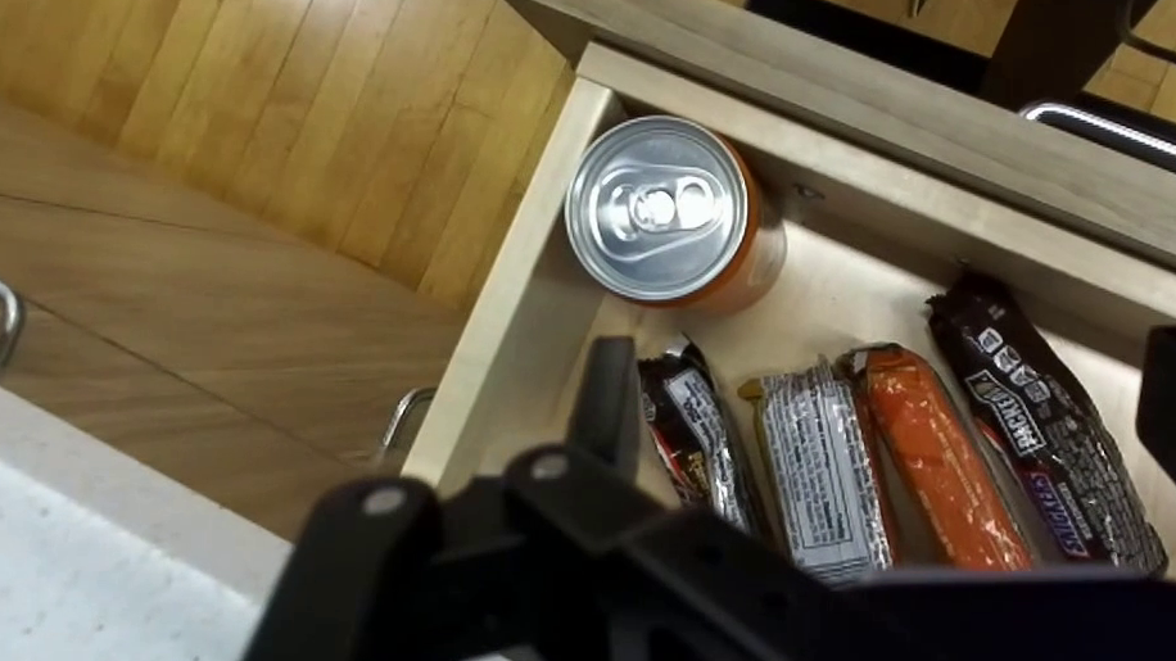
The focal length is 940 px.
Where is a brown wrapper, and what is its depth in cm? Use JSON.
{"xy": [1027, 397], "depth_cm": 32.3}
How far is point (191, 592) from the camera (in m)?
0.23
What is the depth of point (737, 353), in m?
0.37
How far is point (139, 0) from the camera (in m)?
1.23
